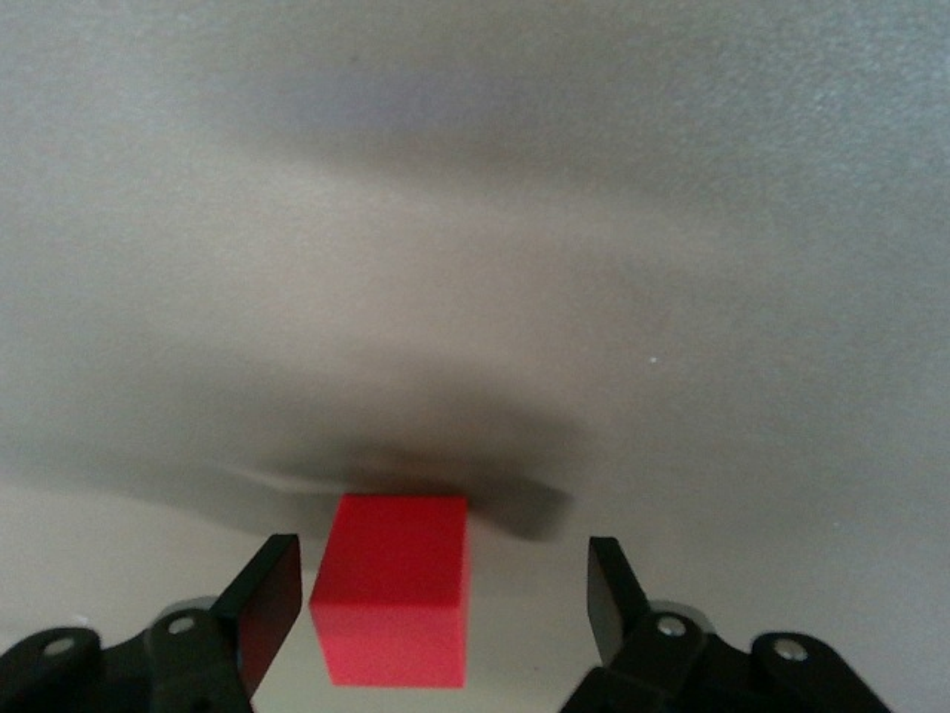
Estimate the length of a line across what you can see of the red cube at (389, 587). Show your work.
Physical size ≈ 4.6 cm
Edge pixels: (388, 685), (391, 496)
Apparent size = sqrt((391 - 388)^2 + (685 - 496)^2) = 189 px
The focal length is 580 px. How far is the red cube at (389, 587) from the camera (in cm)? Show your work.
Depth = focal length * physical size / apparent size = 580 * 4.6 / 189 = 14.1 cm
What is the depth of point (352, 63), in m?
0.101
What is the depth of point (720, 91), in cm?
10.1
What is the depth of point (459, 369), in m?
0.132
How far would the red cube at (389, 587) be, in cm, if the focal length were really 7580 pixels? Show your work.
Depth = focal length * physical size / apparent size = 7580 * 4.6 / 189 = 184.5 cm
